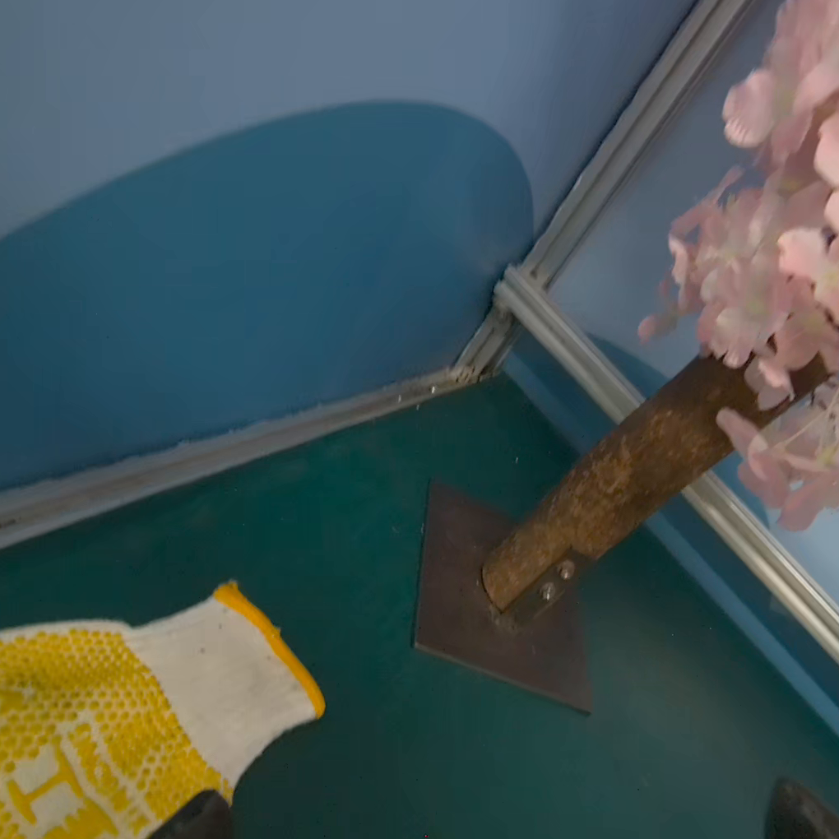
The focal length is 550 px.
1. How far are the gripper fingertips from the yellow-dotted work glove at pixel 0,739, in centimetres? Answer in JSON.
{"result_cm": 19.3}
